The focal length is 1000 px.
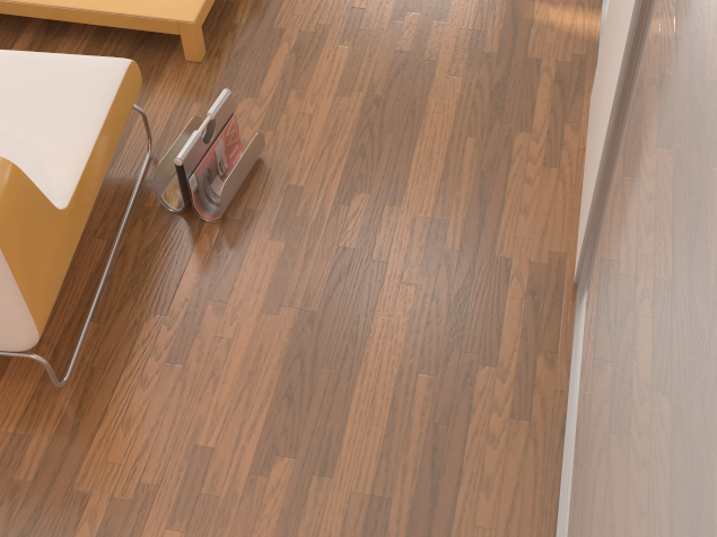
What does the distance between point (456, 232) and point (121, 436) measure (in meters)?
0.96

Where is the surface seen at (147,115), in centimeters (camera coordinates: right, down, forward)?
(-60, -44, 288)

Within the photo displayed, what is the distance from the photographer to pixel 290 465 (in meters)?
2.16

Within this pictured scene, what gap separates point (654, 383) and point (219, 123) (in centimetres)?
173

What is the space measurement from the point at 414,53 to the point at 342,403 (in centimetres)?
125

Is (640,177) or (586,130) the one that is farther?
(586,130)

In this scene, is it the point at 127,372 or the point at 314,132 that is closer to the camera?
the point at 127,372

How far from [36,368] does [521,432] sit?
1113mm

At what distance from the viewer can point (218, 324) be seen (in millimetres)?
2403

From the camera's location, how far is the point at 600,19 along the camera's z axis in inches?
122

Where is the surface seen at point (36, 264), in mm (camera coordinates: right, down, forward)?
(-645, -9, 2035)

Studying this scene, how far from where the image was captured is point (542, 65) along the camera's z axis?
297cm

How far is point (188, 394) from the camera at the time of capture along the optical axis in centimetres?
228

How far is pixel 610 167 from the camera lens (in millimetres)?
2076

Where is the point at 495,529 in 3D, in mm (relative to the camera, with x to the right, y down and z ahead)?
(280, 534, 2054)

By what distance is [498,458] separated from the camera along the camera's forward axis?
2.15 m

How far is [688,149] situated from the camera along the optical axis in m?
1.08

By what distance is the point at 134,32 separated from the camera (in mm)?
3123

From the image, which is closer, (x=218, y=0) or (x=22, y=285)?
(x=22, y=285)

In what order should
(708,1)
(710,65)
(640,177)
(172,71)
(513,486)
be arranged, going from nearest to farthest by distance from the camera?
(710,65) → (708,1) → (640,177) → (513,486) → (172,71)

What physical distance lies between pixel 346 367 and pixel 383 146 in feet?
2.42

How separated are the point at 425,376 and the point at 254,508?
48cm

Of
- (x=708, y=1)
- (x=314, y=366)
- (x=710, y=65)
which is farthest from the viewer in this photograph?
(x=314, y=366)
